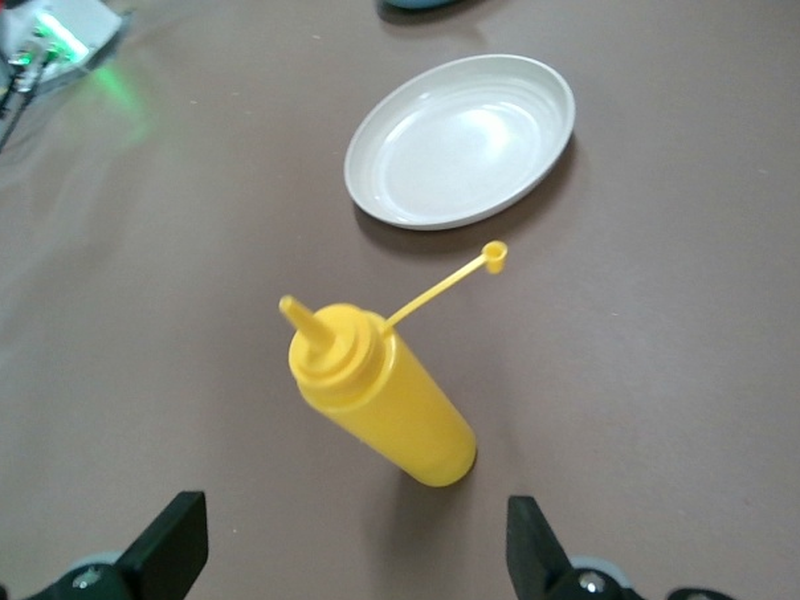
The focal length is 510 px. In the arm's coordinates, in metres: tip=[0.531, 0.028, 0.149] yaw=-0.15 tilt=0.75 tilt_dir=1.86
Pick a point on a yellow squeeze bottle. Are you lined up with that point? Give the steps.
Yellow squeeze bottle: pixel (358, 374)
Where the gripper would land if it went straight down: (477, 559)
Offset right in the image ≈ -0.005 m
Offset up in the image ≈ 0.050 m
Image right, in the arm's axes = (cos(yaw), sin(yaw)) = (cos(-0.15), sin(-0.15)) = (0.989, -0.149)
Image up, in the arm's axes = (-sin(yaw), cos(yaw)) = (0.149, 0.989)
Move = offset right × image right + offset up × image up = -0.005 × (0.989, -0.149) + 0.050 × (0.149, 0.989) = (0.003, 0.050) m
Target = tip + move = (0.531, 0.028) + (0.003, 0.050) = (0.534, 0.078) m
Length of the move = √(0.003² + 0.050²) = 0.050 m
Lined up (within 0.02 m)? 0.050 ≥ 0.02, so no
